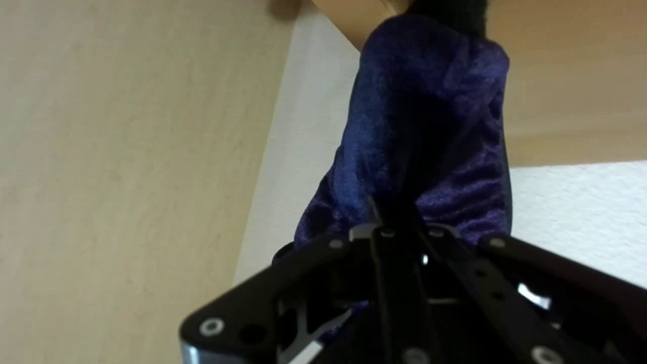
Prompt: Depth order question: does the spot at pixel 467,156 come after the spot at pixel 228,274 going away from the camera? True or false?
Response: false

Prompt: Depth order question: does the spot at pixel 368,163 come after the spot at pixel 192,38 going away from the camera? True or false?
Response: false

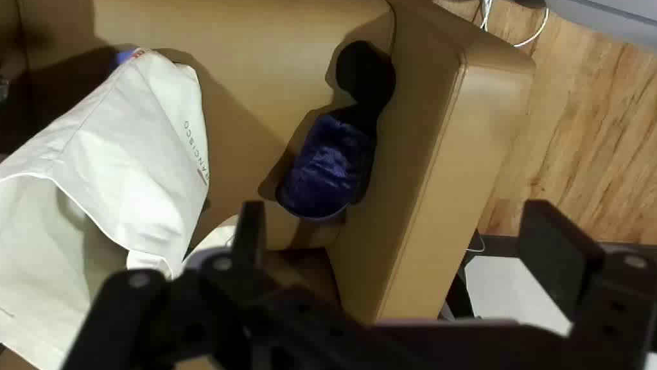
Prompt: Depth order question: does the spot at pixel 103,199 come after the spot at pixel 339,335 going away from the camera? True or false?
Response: true

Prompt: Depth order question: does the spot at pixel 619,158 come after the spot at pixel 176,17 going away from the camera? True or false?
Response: true

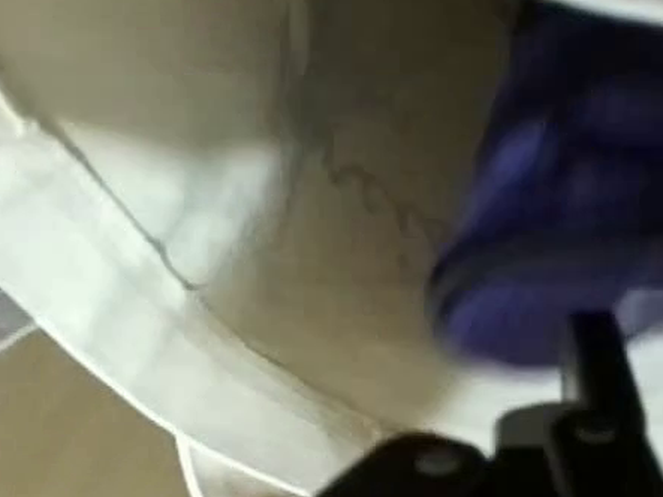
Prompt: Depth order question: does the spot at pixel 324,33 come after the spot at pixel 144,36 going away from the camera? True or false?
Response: true

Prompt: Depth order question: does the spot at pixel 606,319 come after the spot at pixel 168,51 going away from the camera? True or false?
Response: false

